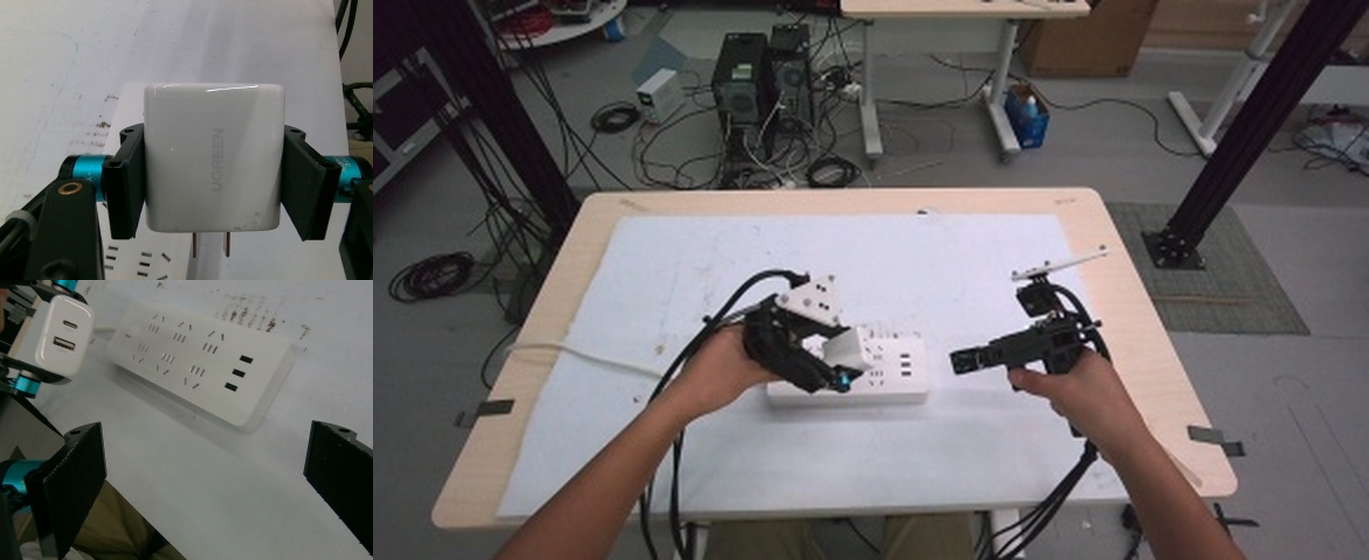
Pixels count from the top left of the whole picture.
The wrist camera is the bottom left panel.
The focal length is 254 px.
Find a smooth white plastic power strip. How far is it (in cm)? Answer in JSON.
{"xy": [205, 367], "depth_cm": 24.4}
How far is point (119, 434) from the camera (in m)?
0.319
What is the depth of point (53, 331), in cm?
15.3
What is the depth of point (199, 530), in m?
0.238
